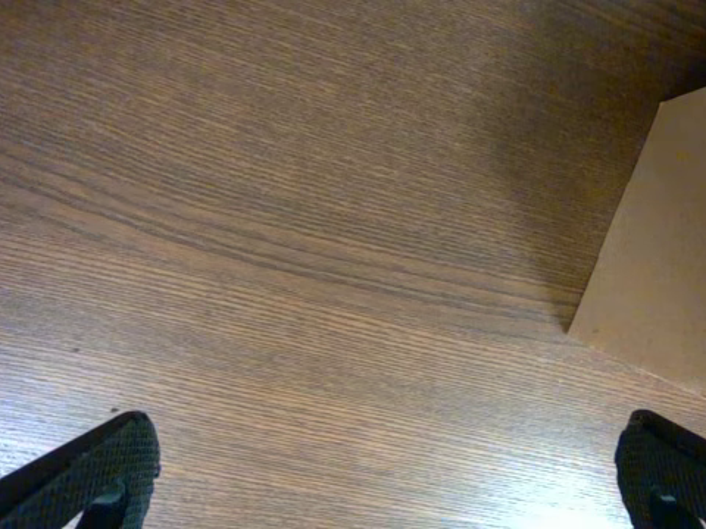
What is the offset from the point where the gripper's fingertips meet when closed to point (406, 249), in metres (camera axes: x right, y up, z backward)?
(0.019, 0.042, -0.142)

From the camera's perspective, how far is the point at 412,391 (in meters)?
0.242

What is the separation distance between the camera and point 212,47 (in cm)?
22.5

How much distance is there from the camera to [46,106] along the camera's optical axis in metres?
0.223

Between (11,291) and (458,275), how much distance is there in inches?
8.18

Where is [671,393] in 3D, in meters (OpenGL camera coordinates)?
(0.178, -0.072, -0.250)

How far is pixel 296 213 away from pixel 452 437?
0.140 m

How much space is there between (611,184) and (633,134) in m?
0.029

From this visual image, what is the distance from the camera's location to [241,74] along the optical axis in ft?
0.742

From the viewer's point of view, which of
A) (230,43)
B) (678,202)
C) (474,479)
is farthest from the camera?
(474,479)

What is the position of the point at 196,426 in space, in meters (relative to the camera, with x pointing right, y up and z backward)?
(-0.075, -0.079, -0.238)

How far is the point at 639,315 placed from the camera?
19.6 cm

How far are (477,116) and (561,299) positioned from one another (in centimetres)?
10.4

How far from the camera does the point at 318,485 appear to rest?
24.4 cm

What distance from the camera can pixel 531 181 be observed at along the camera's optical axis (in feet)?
0.777

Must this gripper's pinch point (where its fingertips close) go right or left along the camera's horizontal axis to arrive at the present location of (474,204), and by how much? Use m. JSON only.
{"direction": "right", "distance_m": 0.054}

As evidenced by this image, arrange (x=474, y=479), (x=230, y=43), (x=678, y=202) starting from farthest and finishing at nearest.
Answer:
(x=474, y=479), (x=230, y=43), (x=678, y=202)

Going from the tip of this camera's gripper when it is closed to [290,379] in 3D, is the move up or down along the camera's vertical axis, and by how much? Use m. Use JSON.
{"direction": "down", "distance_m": 0.023}

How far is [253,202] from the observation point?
23.1 centimetres

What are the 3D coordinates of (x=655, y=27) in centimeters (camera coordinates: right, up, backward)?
(15.7, 12.4, -23.4)

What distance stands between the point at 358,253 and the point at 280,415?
0.291 feet

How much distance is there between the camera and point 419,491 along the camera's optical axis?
0.247 metres

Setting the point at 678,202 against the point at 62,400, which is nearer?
the point at 678,202

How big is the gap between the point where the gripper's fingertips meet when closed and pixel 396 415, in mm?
155

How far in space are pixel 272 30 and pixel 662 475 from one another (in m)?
0.226

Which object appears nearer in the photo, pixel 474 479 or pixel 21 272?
pixel 21 272
